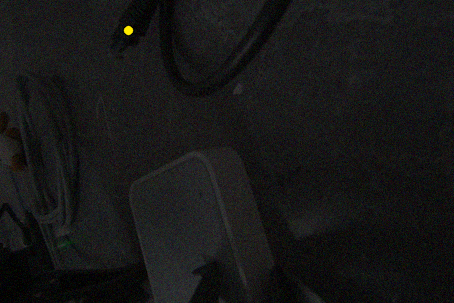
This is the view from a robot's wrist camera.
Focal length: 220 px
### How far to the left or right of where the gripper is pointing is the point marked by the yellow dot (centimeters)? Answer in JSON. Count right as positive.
{"right_cm": -6.2}

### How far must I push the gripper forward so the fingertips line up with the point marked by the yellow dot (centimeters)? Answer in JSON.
{"answer_cm": 7.5}

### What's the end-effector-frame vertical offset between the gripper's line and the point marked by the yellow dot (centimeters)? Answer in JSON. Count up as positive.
{"up_cm": 8.6}

